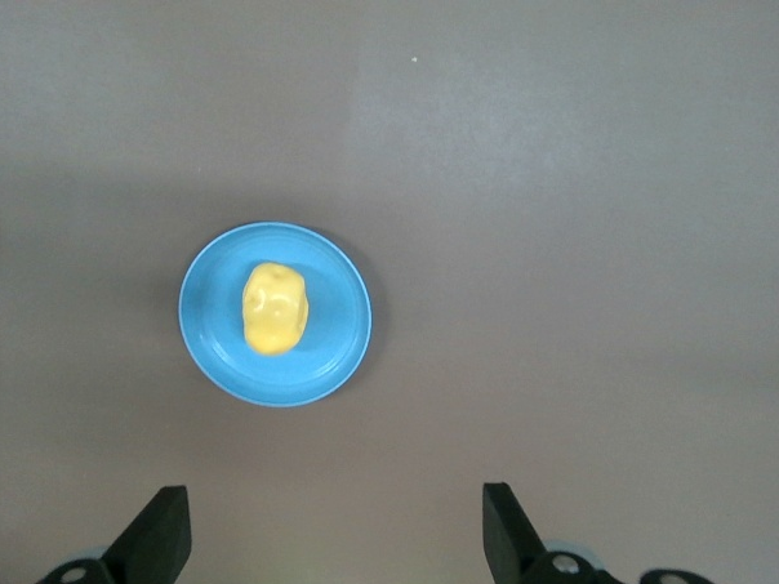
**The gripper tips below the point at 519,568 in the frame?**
No.

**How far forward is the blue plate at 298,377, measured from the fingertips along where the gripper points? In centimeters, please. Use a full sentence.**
The blue plate at 298,377 lies ahead of the gripper tips, along the gripper axis, by 37.9 centimeters.

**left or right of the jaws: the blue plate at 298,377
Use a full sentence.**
To line up with the blue plate at 298,377, the gripper must shift left.

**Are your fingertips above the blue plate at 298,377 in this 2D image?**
No.

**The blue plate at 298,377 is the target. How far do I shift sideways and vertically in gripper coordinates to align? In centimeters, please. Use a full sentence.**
To line the gripper up with the blue plate at 298,377 in its own frame, it should move 6.3 centimeters left and 5.6 centimeters down.

